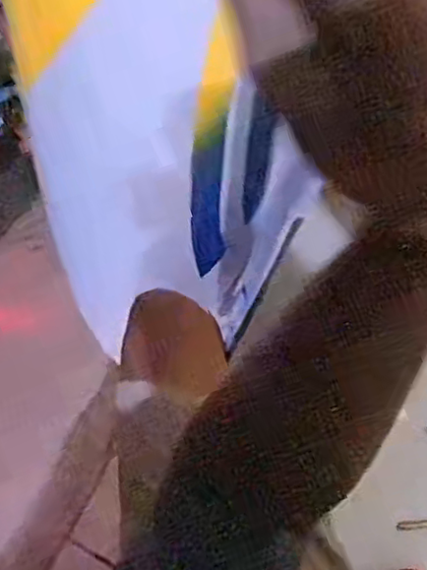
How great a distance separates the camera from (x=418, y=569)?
683 millimetres

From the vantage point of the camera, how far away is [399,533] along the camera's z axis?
692 millimetres

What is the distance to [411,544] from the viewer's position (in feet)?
2.261

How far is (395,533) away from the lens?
2.272 ft

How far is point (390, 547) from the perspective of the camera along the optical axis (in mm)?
689
